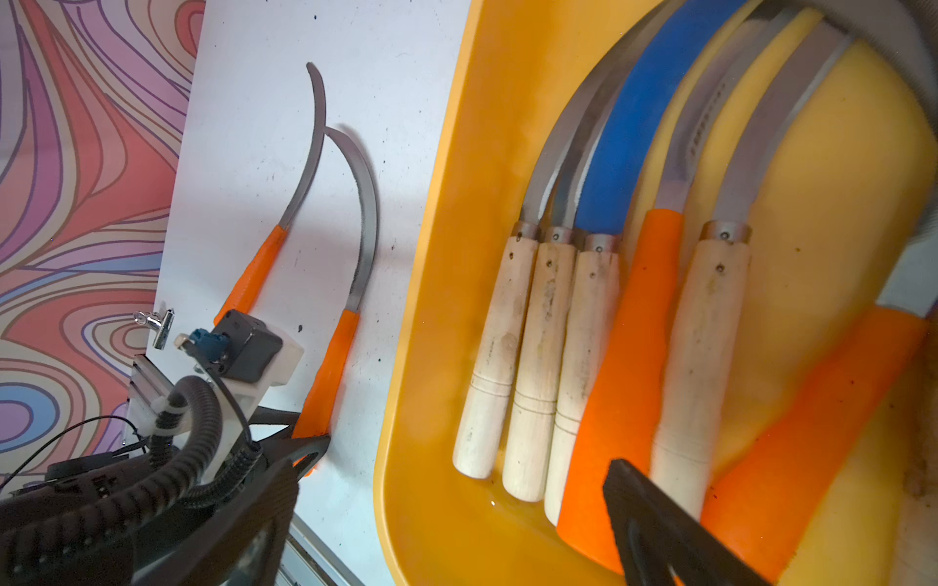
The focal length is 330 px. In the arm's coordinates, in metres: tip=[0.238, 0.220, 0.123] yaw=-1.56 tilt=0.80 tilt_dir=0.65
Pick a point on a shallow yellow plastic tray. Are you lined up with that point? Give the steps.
Shallow yellow plastic tray: pixel (496, 544)
Spot straight below the gripper: (546, 422)
Offset right in the picture ≈ -0.027 m
Offset up in the picture ≈ -0.060 m
Picture right, in the arm's axes = (cos(yaw), sin(yaw)) = (cos(-1.56), sin(-1.56)) = (0.011, -1.000)
Picture up, in the arm's axes = (-sin(yaw), cos(yaw)) = (1.000, 0.011)
Move = offset right × picture right + offset up × picture up = -0.027 × (0.011, -1.000) + (-0.060) × (1.000, 0.011) = (-0.060, 0.026) m
New position = tip + move = (0.238, 0.220) + (-0.060, 0.026) = (0.178, 0.246) m
Distance to move = √((-0.060)² + 0.026²) = 0.065 m
Lined up (within 0.02 m)? 0.065 ≥ 0.02, so no
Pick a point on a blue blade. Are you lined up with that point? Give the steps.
Blue blade: pixel (666, 62)
Spot straight below the gripper: (546, 422)
Offset right in the picture ≈ 0.066 m
Offset up in the picture ≈ 0.170 m
Picture right, in the arm's axes = (cos(yaw), sin(yaw)) = (cos(-1.56), sin(-1.56)) = (0.011, -1.000)
Picture up, in the arm's axes = (-sin(yaw), cos(yaw)) = (1.000, 0.011)
Move = offset right × picture right + offset up × picture up = 0.066 × (0.011, -1.000) + 0.170 × (1.000, 0.011) = (0.171, -0.064) m
New position = tip + move = (0.238, 0.220) + (0.171, -0.064) = (0.409, 0.156) m
Distance to move = √(0.171² + (-0.064)²) = 0.183 m
Lined up (within 0.02 m)? 0.183 ≥ 0.02, so no
